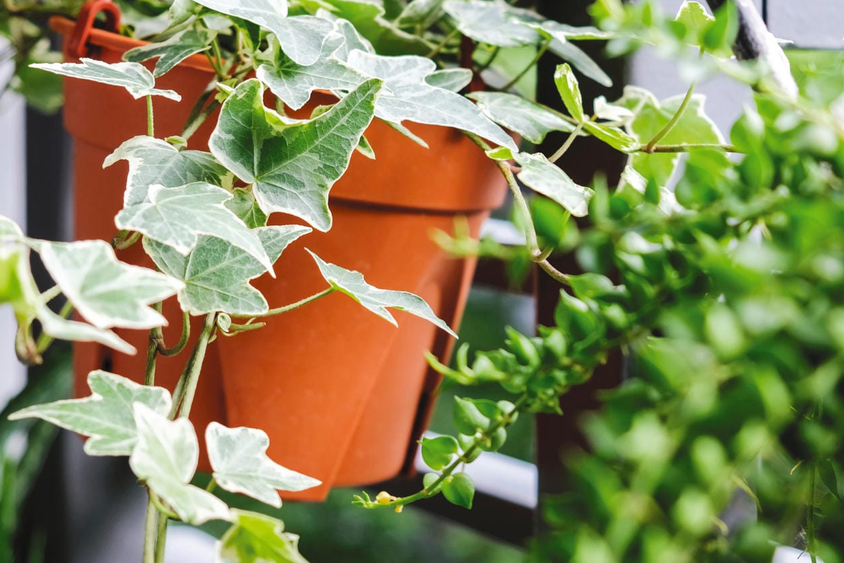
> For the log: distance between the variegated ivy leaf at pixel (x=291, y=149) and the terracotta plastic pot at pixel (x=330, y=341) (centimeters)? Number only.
10
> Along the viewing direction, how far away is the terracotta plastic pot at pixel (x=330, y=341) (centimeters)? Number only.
40
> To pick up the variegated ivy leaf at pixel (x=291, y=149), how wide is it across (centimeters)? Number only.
4
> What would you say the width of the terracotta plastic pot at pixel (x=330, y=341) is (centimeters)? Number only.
14
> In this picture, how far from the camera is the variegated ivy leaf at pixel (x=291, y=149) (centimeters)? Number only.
33
